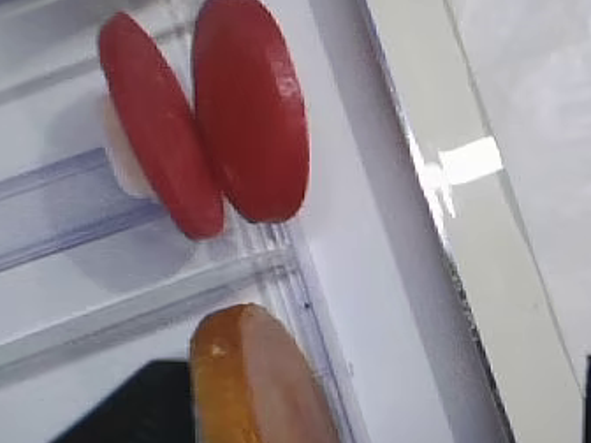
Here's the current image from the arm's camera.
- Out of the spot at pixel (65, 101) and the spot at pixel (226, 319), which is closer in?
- The spot at pixel (226, 319).
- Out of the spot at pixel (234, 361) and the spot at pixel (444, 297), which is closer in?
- The spot at pixel (234, 361).
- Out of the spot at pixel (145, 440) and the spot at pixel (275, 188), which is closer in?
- The spot at pixel (145, 440).
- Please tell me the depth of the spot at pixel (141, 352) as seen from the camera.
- About 36.3 cm.
